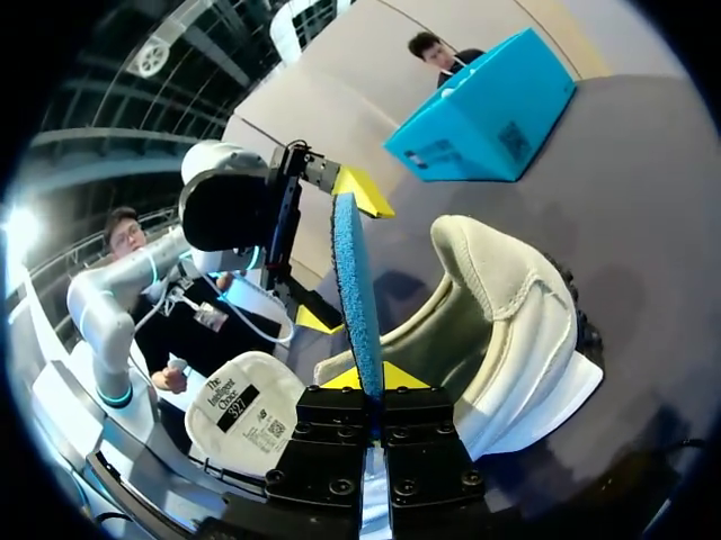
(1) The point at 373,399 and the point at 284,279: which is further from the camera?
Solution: point at 284,279
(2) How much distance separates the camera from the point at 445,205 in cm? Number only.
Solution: 39.0
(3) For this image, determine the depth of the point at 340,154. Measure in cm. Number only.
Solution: 143.0
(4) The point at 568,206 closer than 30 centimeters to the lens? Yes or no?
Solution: Yes
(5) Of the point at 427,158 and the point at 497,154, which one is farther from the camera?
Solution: point at 427,158
